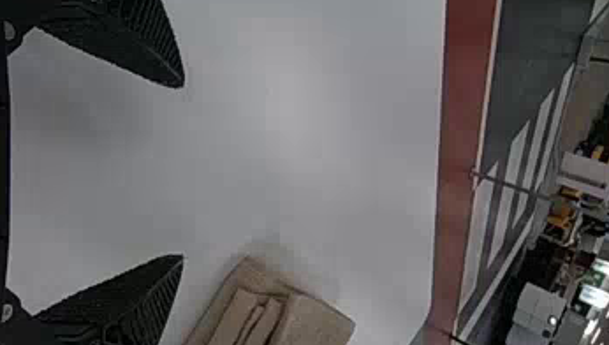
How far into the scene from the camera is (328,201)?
15.22 inches

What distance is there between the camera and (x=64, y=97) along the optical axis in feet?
0.626

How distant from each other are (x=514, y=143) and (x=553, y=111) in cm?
161.2

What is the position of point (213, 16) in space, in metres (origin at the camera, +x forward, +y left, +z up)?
(0.232, 0.054, 0.094)

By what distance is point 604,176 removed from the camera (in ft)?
19.169

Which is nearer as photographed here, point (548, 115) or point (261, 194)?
point (261, 194)

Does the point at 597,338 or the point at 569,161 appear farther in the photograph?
the point at 597,338

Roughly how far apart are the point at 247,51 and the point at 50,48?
0.112m

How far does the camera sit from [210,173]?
0.884ft

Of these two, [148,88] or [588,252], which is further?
[588,252]

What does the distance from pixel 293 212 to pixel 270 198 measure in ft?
0.121

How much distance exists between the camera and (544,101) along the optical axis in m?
4.458

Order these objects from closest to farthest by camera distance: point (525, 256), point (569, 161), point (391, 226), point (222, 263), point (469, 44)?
point (222, 263), point (391, 226), point (469, 44), point (569, 161), point (525, 256)

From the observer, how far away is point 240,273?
0.320 meters

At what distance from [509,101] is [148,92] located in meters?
3.831

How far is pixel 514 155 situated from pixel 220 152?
4.654 metres

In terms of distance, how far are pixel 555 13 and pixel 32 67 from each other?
15.317 ft

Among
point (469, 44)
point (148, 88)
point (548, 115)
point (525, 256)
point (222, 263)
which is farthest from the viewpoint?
point (525, 256)

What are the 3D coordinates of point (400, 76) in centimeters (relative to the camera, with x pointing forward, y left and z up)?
(40.4, -10.3, 10.3)

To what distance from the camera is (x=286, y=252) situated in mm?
363

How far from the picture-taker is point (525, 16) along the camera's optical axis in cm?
305.6

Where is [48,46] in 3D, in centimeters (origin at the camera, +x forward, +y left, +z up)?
(18.0, 11.6, 5.7)

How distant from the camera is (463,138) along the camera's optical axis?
2916 millimetres
